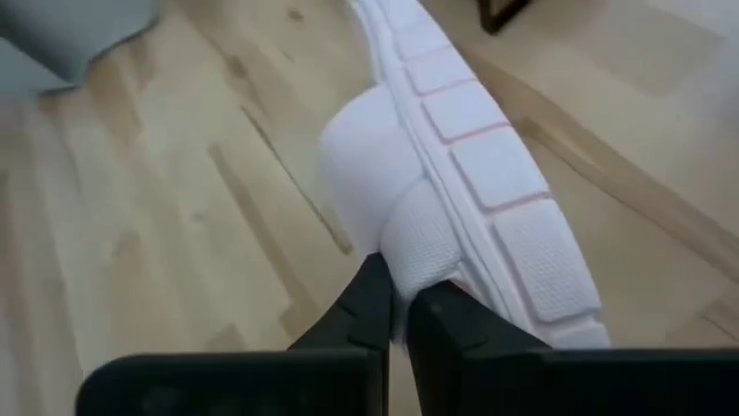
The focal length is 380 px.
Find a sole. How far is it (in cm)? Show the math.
Location: (424, 133)
Edge pixels: (358, 249), (525, 147)
Size in the image = √((525 - 358)² + (249 - 147)²) = 196 px
Actual size ≈ 5.3 cm
Depth = focal length × actual size / size in the image = 380 × 5.3 / 196 = 10.3 cm
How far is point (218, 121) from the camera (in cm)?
30.8
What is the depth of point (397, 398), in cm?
18.9
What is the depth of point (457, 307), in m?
0.072
